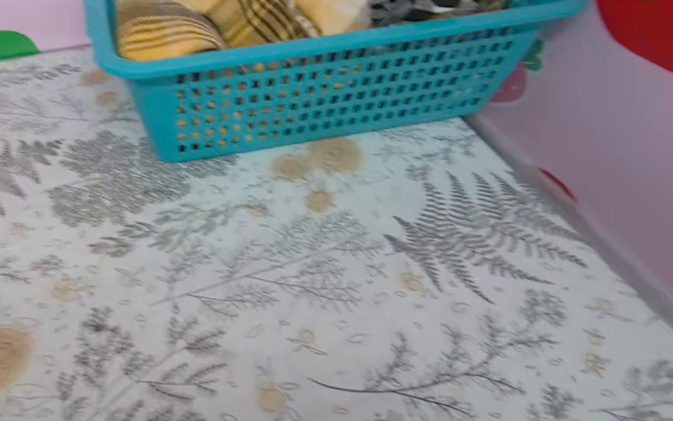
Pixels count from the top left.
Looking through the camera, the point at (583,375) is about thirty-four centimetres away.
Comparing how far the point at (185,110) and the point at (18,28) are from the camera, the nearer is the point at (185,110).
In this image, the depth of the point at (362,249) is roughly thirty-seven centimetres.
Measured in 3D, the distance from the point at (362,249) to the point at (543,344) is eleven centimetres.
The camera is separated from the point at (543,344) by thirty-five centimetres.
